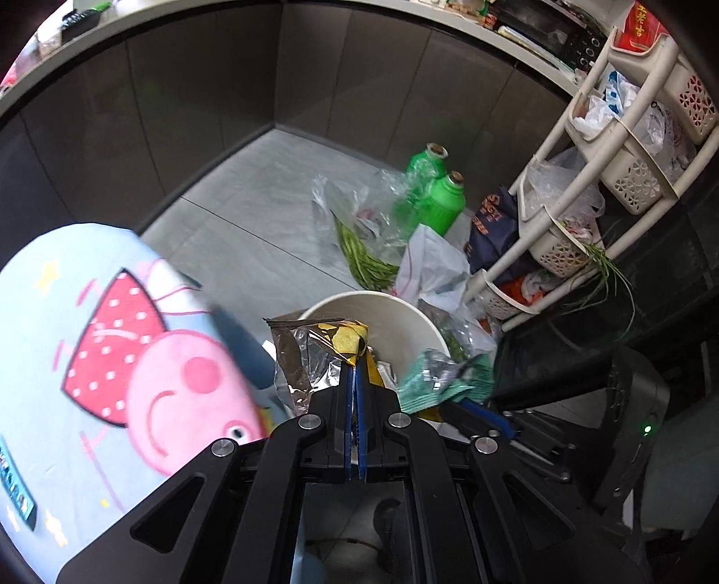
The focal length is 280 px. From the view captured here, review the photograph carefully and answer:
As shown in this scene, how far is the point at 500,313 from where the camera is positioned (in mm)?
803

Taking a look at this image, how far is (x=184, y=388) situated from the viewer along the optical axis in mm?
157

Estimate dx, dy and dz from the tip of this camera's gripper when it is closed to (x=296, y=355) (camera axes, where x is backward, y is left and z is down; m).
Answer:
(-0.001, 0.027, -0.009)

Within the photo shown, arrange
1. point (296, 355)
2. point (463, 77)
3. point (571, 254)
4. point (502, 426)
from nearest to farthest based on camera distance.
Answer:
1. point (296, 355)
2. point (502, 426)
3. point (571, 254)
4. point (463, 77)

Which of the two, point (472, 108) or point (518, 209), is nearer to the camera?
point (518, 209)

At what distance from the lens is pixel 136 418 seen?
0.451 ft

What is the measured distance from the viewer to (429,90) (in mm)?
762

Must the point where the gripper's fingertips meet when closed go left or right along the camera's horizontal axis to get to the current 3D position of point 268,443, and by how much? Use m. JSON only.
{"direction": "left", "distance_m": 0.024}

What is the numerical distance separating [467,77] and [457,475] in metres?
1.07

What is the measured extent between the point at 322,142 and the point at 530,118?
935 mm

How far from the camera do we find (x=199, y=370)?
0.539ft

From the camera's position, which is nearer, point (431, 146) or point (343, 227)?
point (431, 146)

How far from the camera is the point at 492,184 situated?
3.165 feet

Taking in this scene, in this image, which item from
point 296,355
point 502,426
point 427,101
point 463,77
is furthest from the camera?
point 427,101

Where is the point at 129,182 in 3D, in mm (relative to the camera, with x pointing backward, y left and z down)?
(-620, 735, -394)

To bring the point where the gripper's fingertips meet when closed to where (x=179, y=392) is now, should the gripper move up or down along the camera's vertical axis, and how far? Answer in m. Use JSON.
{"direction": "down", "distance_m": 0.027}

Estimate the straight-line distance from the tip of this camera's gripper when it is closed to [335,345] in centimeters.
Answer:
1.7

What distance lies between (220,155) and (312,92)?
0.49 m

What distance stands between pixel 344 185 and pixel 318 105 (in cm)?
42.0

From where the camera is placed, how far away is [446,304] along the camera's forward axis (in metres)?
0.74

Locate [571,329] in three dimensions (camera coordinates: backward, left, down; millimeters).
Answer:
(-596, -616, 77)

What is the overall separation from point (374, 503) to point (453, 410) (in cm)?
64.3

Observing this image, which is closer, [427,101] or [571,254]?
[571,254]

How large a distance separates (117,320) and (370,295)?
0.880 ft

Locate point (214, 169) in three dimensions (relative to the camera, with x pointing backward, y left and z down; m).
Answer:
(-1.003, 0.607, -0.585)

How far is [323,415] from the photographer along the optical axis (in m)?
0.09

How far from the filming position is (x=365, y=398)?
0.09m
